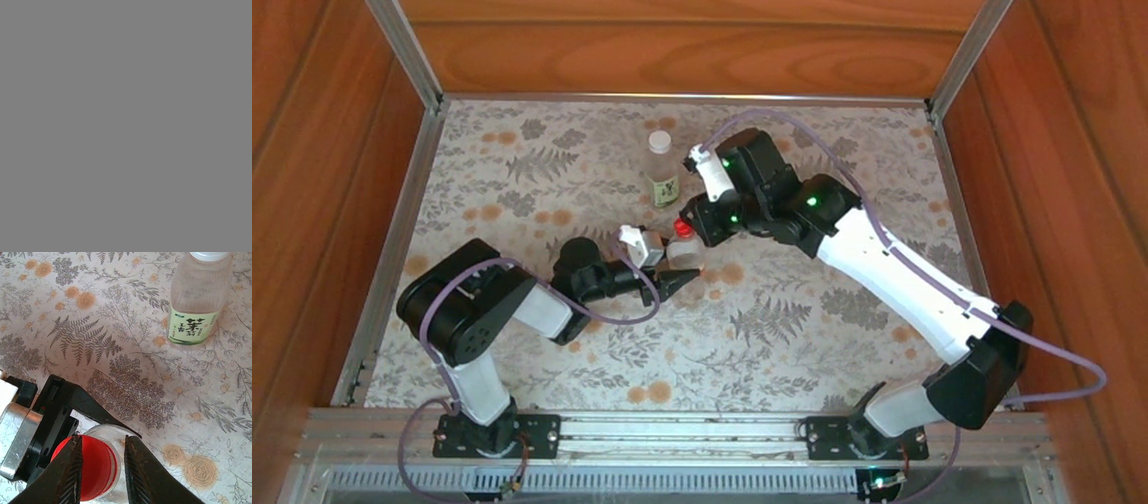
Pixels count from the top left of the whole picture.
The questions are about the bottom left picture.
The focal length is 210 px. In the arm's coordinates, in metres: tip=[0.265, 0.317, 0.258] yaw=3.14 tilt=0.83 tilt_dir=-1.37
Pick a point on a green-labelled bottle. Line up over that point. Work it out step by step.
Green-labelled bottle: at (196, 297)
Where the gripper would land: (108, 447)
Error right in the image ~ 0.081 m
Error up in the image ~ 0.151 m
Image right, in the arm's axes = (cos(yaw), sin(yaw)) = (cos(3.14), sin(3.14)) = (-1.000, 0.002)
Image up, in the arm's axes = (-sin(yaw), cos(yaw)) = (-0.002, -1.000)
Move = error right * image right + error up * image up = 0.081 * (-1.000, 0.002) + 0.151 * (-0.002, -1.000) = (-0.081, -0.151) m
New position = tip + move = (0.265, 0.317) + (-0.081, -0.151) = (0.184, 0.166) m
Distance to move = sqrt((-0.081)**2 + (-0.151)**2) = 0.171 m
Lined up before the move (within 0.02 m)? 0.171 >= 0.02, so no
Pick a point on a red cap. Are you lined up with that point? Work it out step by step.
Red cap: at (97, 466)
Where the gripper would land: (108, 447)
Error right in the image ~ -0.005 m
Error up in the image ~ -0.009 m
Image right, in the arm's axes = (cos(yaw), sin(yaw)) = (cos(3.14), sin(3.14)) = (-1.000, 0.002)
Image up, in the arm's axes = (-sin(yaw), cos(yaw)) = (-0.002, -1.000)
Move = error right * image right + error up * image up = -0.005 * (-1.000, 0.002) + (-0.009) * (-0.002, -1.000) = (0.005, 0.009) m
New position = tip + move = (0.265, 0.317) + (0.005, 0.009) = (0.270, 0.326) m
Distance to move = sqrt(0.005**2 + 0.009**2) = 0.010 m
Lined up (within 0.02 m)? 0.010 < 0.02, so yes
